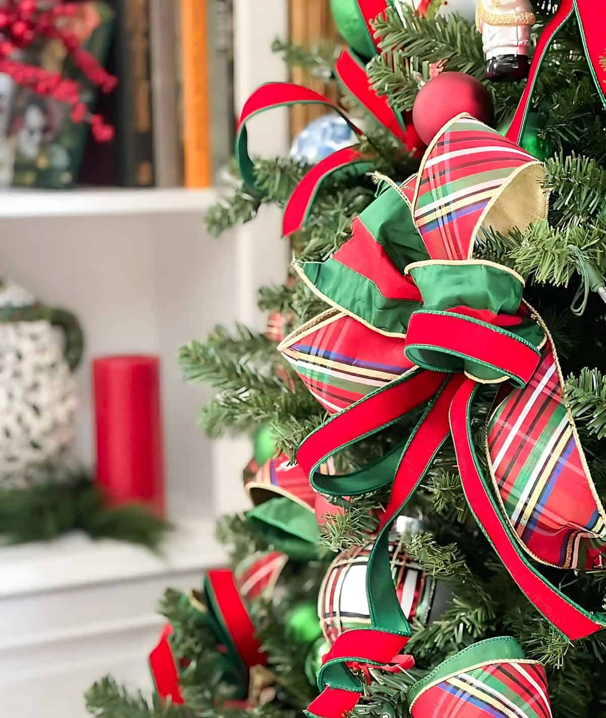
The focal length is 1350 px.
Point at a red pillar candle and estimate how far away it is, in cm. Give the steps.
Position in the image: (130, 430)
Opposite edges: (122, 356), (136, 501)
Size in pixels = √((136 − 122)² + (501 − 356)²) = 146 px
Actual size ≈ 16.7 cm
Distance = focal length × actual size / size in pixels = 1350 × 16.7 / 146 = 154.4 cm
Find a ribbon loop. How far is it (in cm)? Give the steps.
Position in the image: (469, 348)
Opposite edges: (408, 332), (536, 365)
Size in pixels = √((536 − 408)² + (365 − 332)²) = 132 px
Actual size ≈ 7.7 cm
Distance = focal length × actual size / size in pixels = 1350 × 7.7 / 132 = 78.8 cm
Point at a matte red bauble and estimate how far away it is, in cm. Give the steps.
Position in the image: (449, 102)
Opposite edges: (412, 116), (486, 90)
Size in pixels = √((486 − 412)² + (116 − 90)²) = 78 px
Actual size ≈ 5.0 cm
Distance = focal length × actual size / size in pixels = 1350 × 5.0 / 78 = 86.5 cm
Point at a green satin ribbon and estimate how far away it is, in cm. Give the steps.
Position in the image: (288, 528)
Opposite edges: (255, 506), (321, 552)
Size in pixels = √((321 − 255)² + (552 − 506)²) = 80 px
Actual size ≈ 6.2 cm
Distance = focal length × actual size / size in pixels = 1350 × 6.2 / 80 = 104.6 cm
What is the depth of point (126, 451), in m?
1.545
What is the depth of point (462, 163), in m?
0.808
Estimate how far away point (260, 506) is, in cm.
105.2
